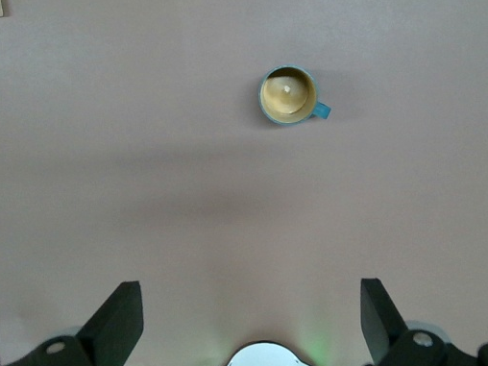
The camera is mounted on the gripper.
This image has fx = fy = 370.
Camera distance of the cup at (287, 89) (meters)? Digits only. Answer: 0.600
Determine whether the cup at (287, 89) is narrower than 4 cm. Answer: No.
